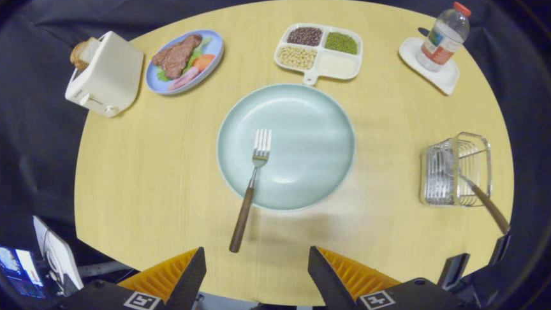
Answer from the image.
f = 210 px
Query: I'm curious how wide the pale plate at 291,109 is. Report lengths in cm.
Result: 20.6 cm
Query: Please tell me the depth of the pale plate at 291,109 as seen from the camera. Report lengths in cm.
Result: 31.5 cm
